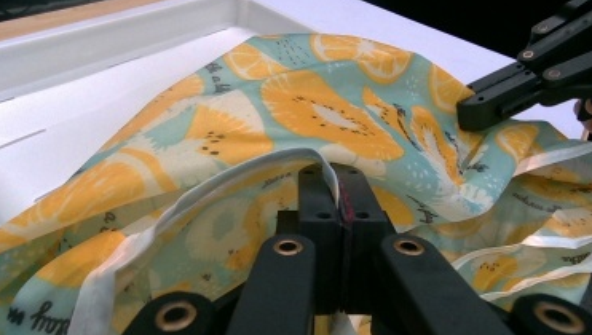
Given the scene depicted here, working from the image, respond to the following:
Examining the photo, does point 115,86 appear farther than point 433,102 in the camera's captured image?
Yes

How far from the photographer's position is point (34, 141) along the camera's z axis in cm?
25.7

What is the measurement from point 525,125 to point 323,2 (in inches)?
16.69

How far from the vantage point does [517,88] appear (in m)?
0.180

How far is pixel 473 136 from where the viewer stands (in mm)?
186

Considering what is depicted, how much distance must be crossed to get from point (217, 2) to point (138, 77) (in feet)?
0.478

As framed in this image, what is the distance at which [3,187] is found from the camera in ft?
0.737

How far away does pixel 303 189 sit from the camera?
0.095 metres

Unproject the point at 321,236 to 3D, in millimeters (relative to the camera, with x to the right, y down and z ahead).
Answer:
(6, 16, 79)

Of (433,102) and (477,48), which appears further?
(477,48)

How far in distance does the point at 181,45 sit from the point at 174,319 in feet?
1.234

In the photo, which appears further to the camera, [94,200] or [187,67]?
[187,67]

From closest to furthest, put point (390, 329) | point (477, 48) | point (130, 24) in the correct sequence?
point (390, 329), point (130, 24), point (477, 48)

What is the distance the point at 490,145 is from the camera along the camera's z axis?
17.6cm

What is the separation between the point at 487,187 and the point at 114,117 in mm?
277

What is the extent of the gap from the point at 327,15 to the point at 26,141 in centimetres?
40.3

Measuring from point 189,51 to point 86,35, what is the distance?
9.7 cm

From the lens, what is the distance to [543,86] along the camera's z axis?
0.596 feet

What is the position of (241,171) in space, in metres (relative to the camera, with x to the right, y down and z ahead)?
(-0.016, 0.001, 0.099)

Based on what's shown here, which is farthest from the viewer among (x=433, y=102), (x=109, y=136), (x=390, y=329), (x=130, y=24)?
(x=130, y=24)

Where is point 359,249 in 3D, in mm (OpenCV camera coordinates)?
(14, 18, 78)

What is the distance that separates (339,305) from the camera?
0.263 ft

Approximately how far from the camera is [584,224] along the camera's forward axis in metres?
0.173
